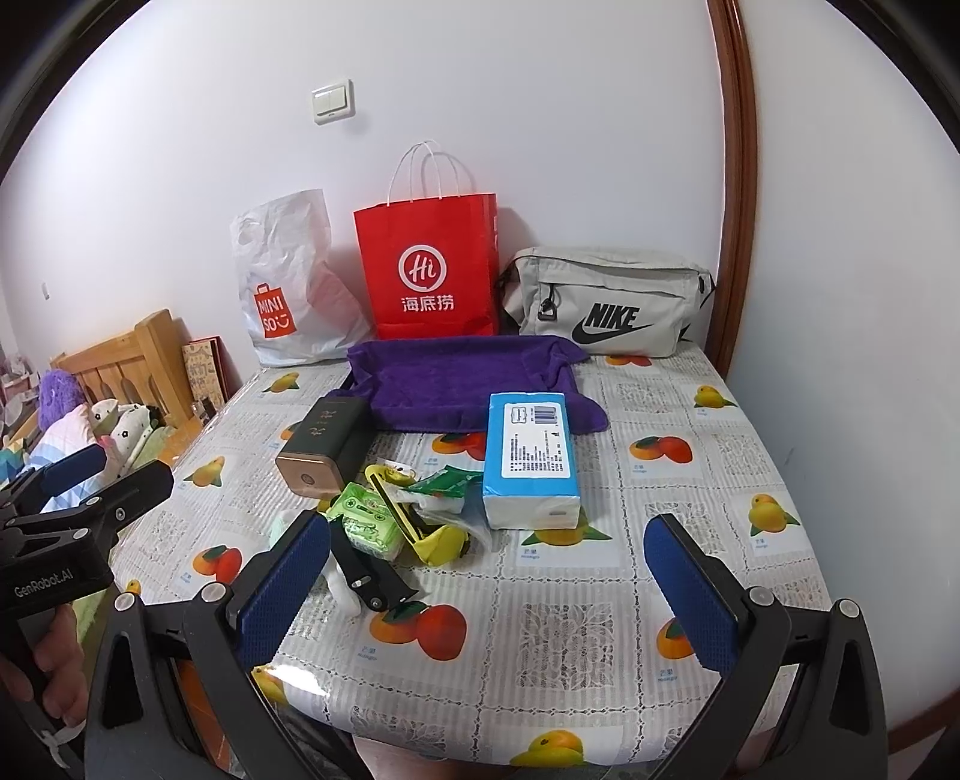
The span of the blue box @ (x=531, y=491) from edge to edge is 3.4 inches.
